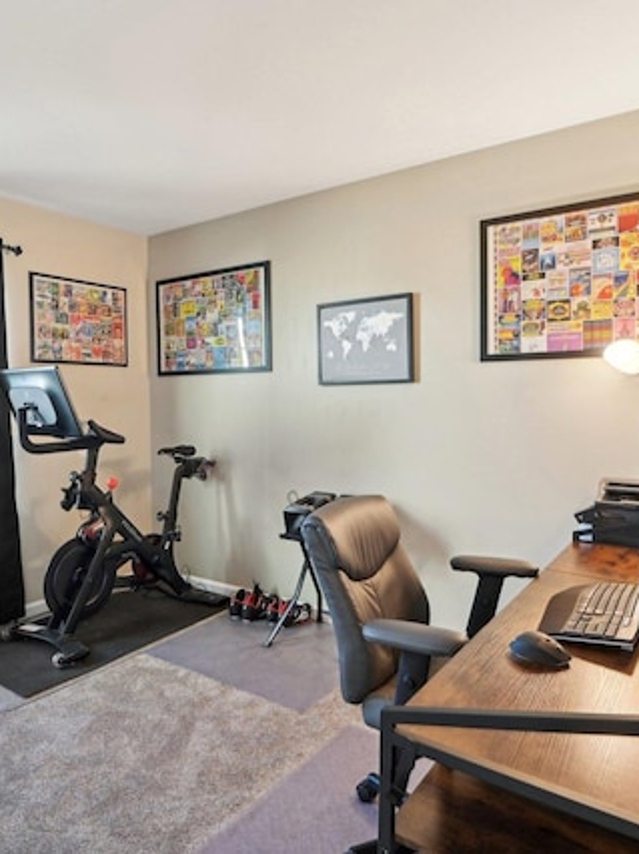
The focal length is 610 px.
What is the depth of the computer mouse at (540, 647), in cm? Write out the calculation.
Edges: (508, 647), (571, 656)
Real span ≈ 12.0 cm
Apparent span = sqrt((571 - 508)^2 + (656 - 647)^2) = 64 px
Distance = focal length * real span / apparent span = 610 * 12.0 / 64 = 114.4 cm
